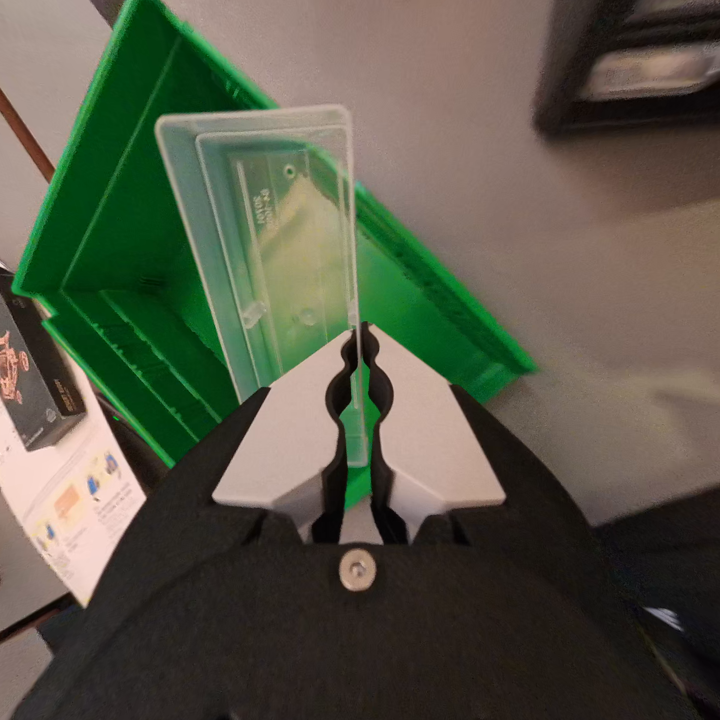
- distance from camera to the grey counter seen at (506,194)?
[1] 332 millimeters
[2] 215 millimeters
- [2] 215 millimeters
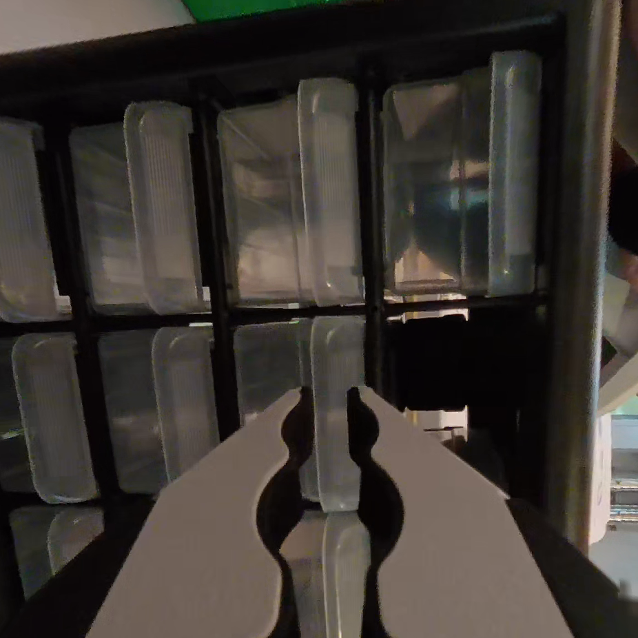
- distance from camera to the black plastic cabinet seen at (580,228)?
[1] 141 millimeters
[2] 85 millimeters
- [1] 141 millimeters
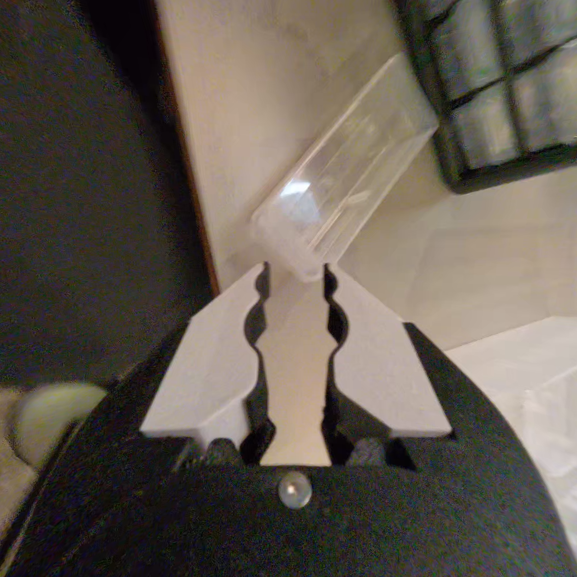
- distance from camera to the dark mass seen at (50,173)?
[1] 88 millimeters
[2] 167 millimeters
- [2] 167 millimeters
